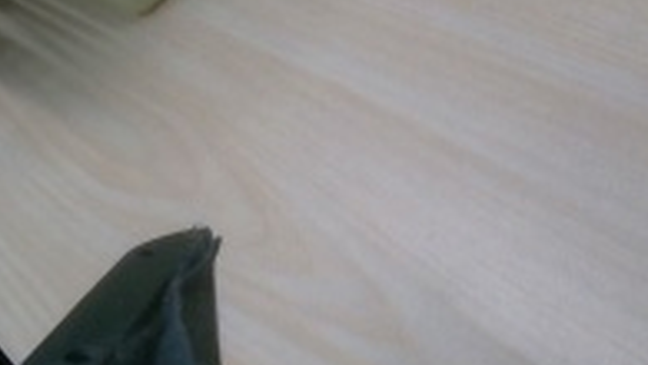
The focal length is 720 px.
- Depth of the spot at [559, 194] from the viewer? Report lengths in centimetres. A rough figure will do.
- ~16 centimetres
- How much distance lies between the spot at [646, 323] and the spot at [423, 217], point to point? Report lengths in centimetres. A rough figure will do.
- ~5 centimetres
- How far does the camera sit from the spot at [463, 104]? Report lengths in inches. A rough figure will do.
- ~7 inches
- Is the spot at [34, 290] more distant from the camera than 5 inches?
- yes
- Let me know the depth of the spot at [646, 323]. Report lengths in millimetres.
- ~135 millimetres
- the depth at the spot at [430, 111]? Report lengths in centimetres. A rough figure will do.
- ~19 centimetres
